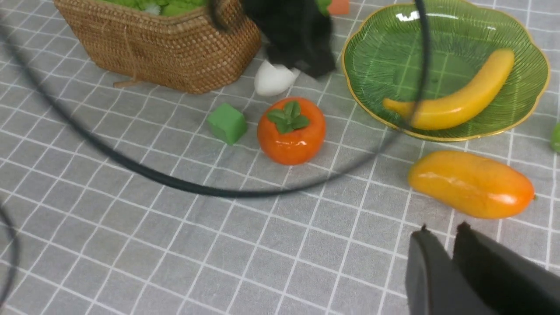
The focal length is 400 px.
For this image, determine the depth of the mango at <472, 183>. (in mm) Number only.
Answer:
402
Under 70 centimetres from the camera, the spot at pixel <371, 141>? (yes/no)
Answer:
Yes
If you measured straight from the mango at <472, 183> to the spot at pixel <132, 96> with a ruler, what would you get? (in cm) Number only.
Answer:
47.7
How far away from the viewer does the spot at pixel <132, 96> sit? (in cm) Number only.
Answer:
59.6
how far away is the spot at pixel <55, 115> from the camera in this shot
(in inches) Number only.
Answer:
23.4
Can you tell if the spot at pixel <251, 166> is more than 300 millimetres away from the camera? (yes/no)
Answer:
Yes
